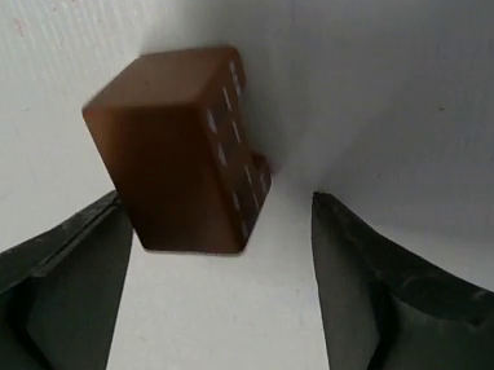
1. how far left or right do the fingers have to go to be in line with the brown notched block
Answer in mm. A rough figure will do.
left 6 mm
